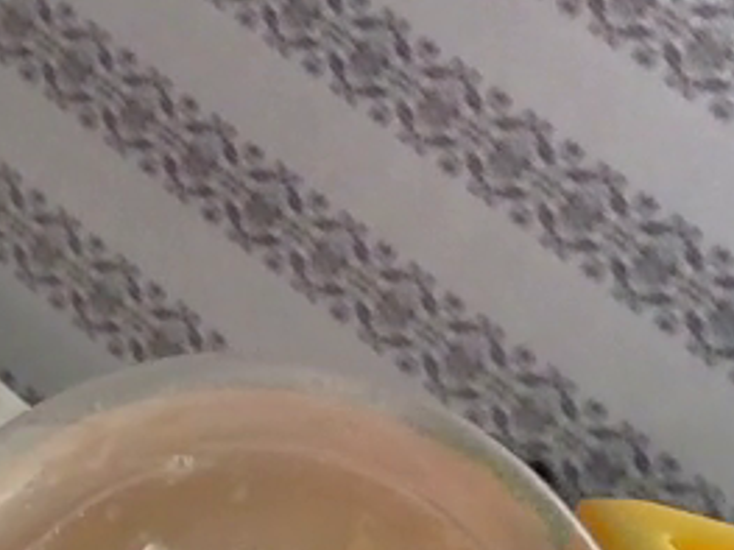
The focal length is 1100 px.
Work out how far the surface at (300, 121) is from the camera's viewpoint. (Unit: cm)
around 78.4 cm
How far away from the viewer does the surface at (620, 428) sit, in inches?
around 31.1 in
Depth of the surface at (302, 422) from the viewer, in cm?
around 8.6 cm
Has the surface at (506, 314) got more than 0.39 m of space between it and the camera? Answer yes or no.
yes
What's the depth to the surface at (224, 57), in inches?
around 30.8 in
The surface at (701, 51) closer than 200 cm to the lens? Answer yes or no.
yes
